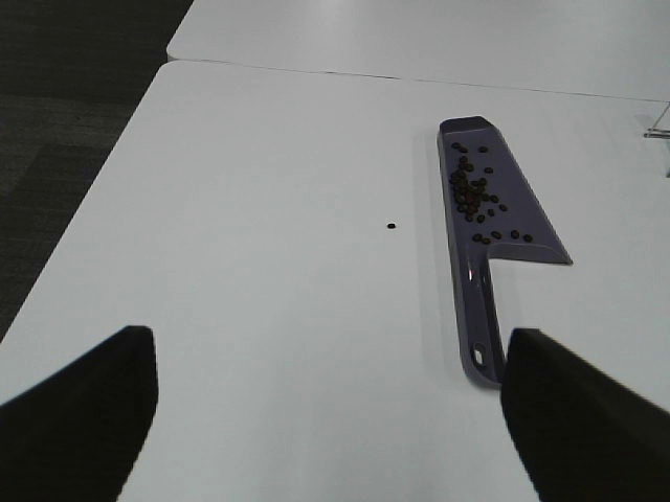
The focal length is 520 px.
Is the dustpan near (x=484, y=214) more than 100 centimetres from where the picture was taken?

No

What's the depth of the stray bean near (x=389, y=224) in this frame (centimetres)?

It's roughly 50.3 centimetres from the lens.

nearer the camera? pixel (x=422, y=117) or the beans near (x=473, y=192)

The beans near (x=473, y=192) is the nearer one.

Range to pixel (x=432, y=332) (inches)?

About 16.5 inches.

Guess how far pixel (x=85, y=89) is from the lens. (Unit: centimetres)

It's about 190.8 centimetres away.

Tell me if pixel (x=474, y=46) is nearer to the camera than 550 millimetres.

No

